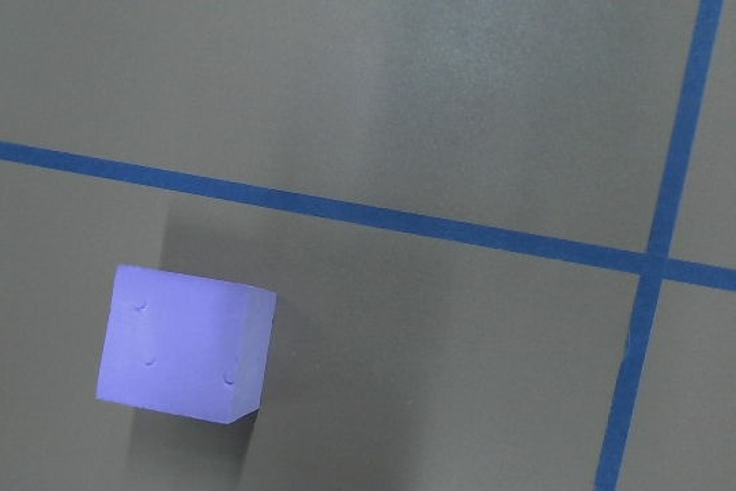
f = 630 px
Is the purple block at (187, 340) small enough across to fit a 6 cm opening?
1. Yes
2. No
2.
